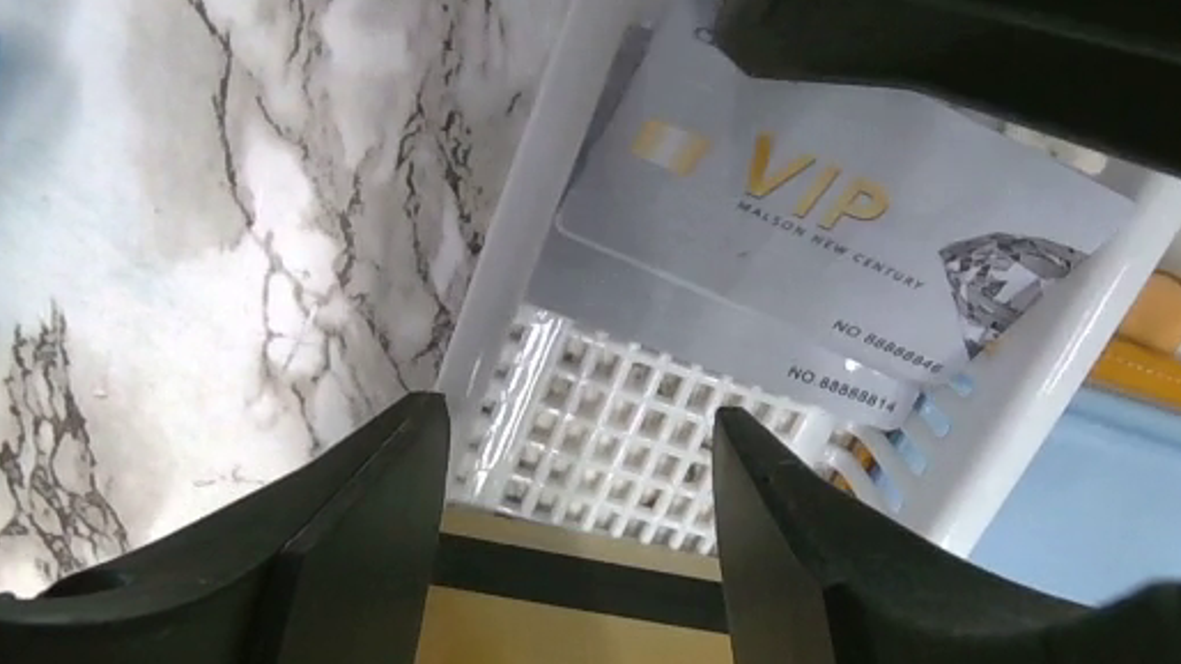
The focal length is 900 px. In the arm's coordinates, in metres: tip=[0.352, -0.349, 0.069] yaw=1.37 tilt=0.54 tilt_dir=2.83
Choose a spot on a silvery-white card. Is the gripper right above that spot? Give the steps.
Silvery-white card: pixel (871, 219)
Where the gripper would land: (567, 333)
Gap right in the picture ≈ 0.054 m
Gap up in the picture ≈ 0.029 m
Picture right, in the arm's axes = (cos(yaw), sin(yaw)) = (cos(1.37), sin(1.37)) = (0.199, 0.980)
Picture up, in the arm's axes = (-sin(yaw), cos(yaw)) = (-0.980, 0.199)
Move = gap right * picture right + gap up * picture up = 0.054 * (0.199, 0.980) + 0.029 * (-0.980, 0.199) = (-0.018, 0.059) m
Target = tip + move = (0.352, -0.349) + (-0.018, 0.059) = (0.334, -0.290) m
Distance to move = sqrt((-0.018)^2 + 0.059^2) = 0.062 m
Lined up (within 0.02 m)? 0.062 >= 0.02, so no
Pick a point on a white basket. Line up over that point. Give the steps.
White basket: pixel (582, 426)
Where the gripper would land: (567, 333)
Gap right in the picture ≈ 0.003 m
Gap up in the picture ≈ -0.023 m
Picture right, in the arm's axes = (cos(yaw), sin(yaw)) = (cos(1.37), sin(1.37)) = (0.199, 0.980)
Picture up, in the arm's axes = (-sin(yaw), cos(yaw)) = (-0.980, 0.199)
Move = gap right * picture right + gap up * picture up = 0.003 * (0.199, 0.980) + (-0.023) * (-0.980, 0.199) = (0.023, -0.002) m
Target = tip + move = (0.352, -0.349) + (0.023, -0.002) = (0.375, -0.351) m
Distance to move = sqrt(0.023^2 + (-0.002)^2) = 0.023 m
Lined up before the move (within 0.02 m)? 0.023 >= 0.02, so no
